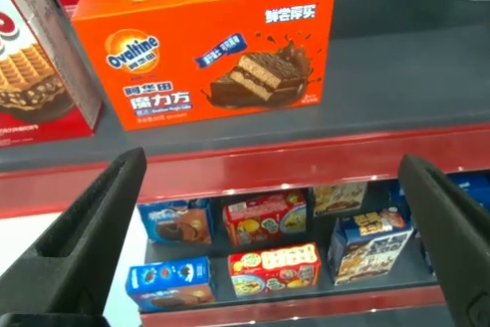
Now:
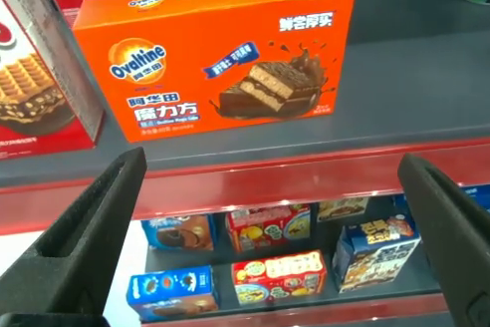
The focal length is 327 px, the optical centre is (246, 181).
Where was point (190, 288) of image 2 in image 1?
[188, 279]
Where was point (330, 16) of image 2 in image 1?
[313, 8]
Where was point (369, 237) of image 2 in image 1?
[362, 229]
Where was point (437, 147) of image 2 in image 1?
[419, 133]
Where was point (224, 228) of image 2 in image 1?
[222, 221]
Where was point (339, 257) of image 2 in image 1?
[333, 250]
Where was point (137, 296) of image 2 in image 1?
[136, 286]
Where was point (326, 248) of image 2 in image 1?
[321, 242]
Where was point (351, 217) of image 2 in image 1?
[346, 212]
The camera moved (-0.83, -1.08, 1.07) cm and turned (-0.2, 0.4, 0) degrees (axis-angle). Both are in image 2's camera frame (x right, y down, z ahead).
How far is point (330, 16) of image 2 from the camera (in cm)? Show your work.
Match in image 1: (313, 8)
Lens distortion: small
Corrected for the turn = (313, 8) rotated by (0.2, -0.4, 0) degrees = (311, 7)
Disparity in x = 311 - 330 = -19 px
Pixels from centre = 311 - 246 = 65 px
Depth = (focal length * move right - pixels from centre * move ahead) / disparity = (327 * (-0.83) - 65 * 1.07) / (-19) = (-271.41 - 69.55) / (-19) = -340.96 / (-19) = 17.9 cm
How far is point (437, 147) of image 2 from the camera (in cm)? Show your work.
Match in image 1: (419, 133)
Lens distortion: small
Corrected for the turn = (419, 133) rotated by (0.2, -0.4, 0) degrees = (416, 132)
Disparity in x = 416 - 437 = -21 px
Pixels from centre = 416 - 246 = 170 px
Depth = (focal length * move right - pixels from centre * move ahead) / disparity = (327 * (-0.83) - 170 * 1.07) / (-21) = (-271.41 - 181.9) / (-21) = -453.31 / (-21) = 21.6 cm
